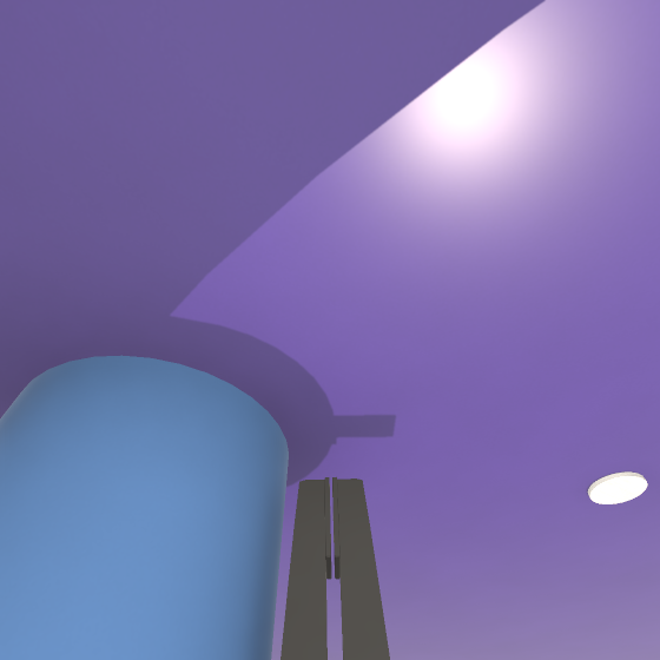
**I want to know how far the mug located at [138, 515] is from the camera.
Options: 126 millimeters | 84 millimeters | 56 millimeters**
84 millimeters

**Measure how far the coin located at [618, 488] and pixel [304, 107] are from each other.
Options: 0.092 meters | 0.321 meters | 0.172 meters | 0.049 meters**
0.172 meters

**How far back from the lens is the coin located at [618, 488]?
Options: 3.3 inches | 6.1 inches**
6.1 inches

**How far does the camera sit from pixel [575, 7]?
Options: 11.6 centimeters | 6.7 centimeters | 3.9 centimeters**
6.7 centimeters

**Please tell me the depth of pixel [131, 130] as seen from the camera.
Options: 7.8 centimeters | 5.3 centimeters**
7.8 centimeters

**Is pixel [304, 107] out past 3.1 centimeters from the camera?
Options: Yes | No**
Yes

